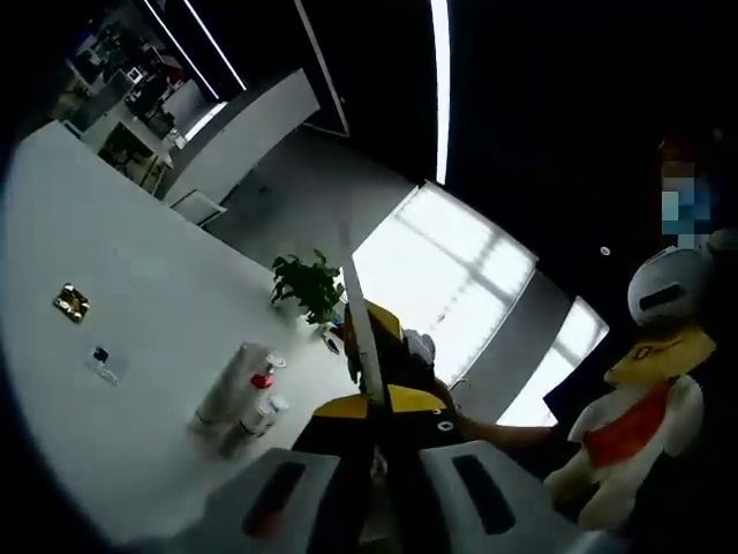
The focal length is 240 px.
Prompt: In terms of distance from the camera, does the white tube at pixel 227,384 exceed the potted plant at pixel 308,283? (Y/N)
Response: N

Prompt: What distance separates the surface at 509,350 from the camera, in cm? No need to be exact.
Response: approximately 219 cm

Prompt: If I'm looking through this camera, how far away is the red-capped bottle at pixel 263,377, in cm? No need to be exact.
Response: approximately 29 cm

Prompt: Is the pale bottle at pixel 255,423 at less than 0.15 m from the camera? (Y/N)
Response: N

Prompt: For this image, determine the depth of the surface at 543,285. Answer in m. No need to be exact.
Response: approximately 2.30 m

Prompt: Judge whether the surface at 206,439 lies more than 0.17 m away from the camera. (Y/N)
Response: Y

